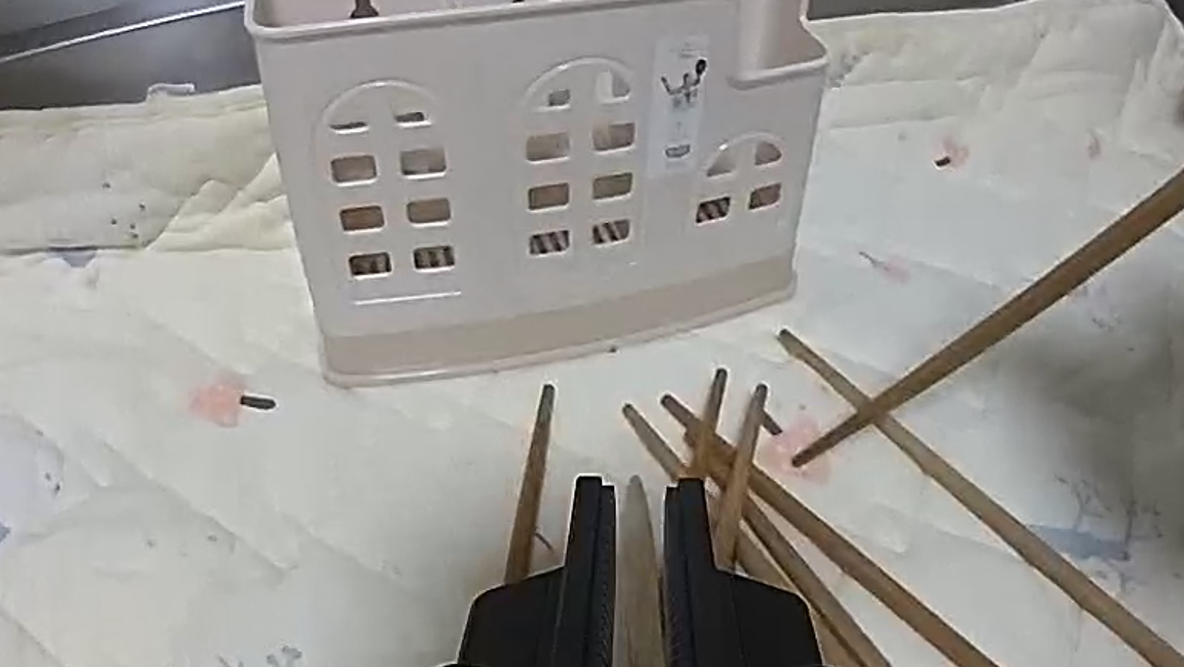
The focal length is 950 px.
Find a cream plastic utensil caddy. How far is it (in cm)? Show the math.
Pixel: (542, 137)
Endpoints: (284, 178), (818, 105)
Size in the image = √((818 − 284)² + (178 − 105)²) = 539 px
Actual size ≈ 18.3 cm
Distance from the camera = focal length × actual size / size in the image = 950 × 18.3 / 539 = 32.3 cm
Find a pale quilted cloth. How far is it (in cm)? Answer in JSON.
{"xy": [91, 554], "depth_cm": 26.4}
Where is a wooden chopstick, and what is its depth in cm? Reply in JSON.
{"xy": [919, 451], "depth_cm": 31.7}
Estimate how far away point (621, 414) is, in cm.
33.3
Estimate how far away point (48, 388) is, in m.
0.309
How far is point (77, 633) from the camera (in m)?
0.242
